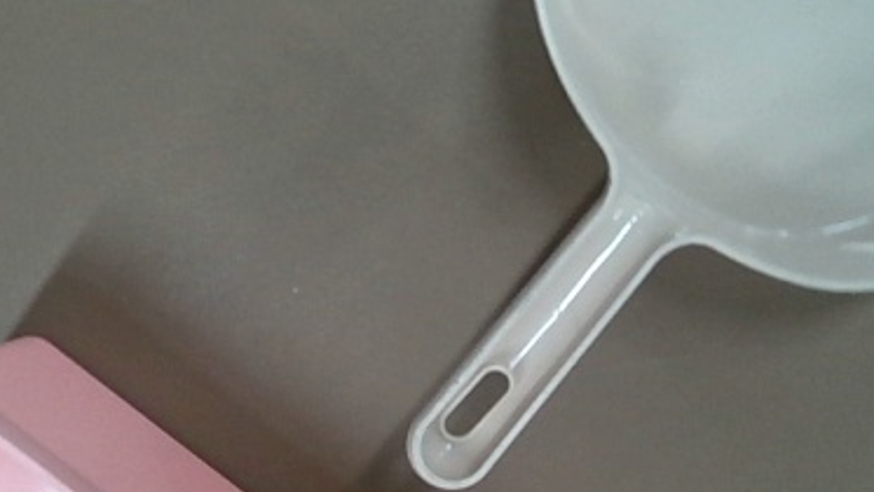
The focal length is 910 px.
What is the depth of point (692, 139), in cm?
37.2
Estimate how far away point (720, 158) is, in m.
0.373
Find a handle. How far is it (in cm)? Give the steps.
Pixel: (549, 326)
Opposite edges: (424, 478), (647, 210)
Apparent span = sqrt((647 - 424)^2 + (478 - 210)^2) = 349 px
Real span: about 12.6 cm
Distance from the camera = focal length * real span / apparent span = 910 * 12.6 / 349 = 32.9 cm
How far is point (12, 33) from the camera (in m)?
0.376
